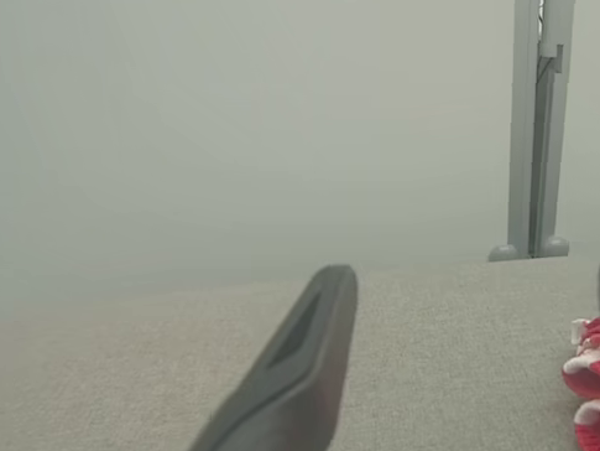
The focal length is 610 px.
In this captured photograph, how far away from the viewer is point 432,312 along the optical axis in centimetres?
40.3

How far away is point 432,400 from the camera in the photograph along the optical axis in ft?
1.024

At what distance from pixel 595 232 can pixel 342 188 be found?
14.02 inches

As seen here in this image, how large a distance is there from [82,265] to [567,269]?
0.616 metres

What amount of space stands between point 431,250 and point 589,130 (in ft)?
0.865

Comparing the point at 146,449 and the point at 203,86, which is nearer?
the point at 146,449

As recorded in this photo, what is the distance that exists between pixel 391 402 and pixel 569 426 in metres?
0.093

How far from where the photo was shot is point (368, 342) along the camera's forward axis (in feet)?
1.245

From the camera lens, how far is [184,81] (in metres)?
0.748

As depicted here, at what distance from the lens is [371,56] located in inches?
28.09

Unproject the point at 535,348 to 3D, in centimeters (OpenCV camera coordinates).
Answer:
(13.7, 7.4, 33.8)

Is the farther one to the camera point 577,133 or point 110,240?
point 110,240

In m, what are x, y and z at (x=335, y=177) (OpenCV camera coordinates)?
(0.046, -0.060, 0.773)

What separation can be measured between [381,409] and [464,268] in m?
0.193

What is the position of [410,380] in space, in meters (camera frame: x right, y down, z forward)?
(0.060, 0.086, 0.333)

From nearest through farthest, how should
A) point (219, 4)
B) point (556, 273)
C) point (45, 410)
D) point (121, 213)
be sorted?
point (45, 410) → point (556, 273) → point (219, 4) → point (121, 213)

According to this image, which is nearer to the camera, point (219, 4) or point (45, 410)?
point (45, 410)

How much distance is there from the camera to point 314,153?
76.4 cm

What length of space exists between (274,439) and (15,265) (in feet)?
2.790

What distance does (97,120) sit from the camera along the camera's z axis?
0.776 m

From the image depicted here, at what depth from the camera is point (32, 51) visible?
753mm

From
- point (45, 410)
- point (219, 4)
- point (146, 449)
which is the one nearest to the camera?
point (146, 449)

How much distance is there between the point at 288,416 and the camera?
7.7 cm
